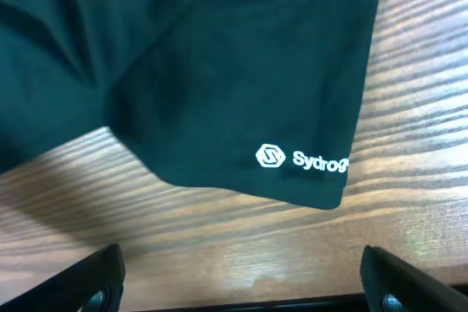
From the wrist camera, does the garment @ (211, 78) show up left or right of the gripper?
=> Left.
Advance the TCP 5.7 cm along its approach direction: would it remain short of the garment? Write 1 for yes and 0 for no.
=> 1
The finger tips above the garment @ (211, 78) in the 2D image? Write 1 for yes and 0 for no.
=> 0.
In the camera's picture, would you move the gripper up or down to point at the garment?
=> Up.
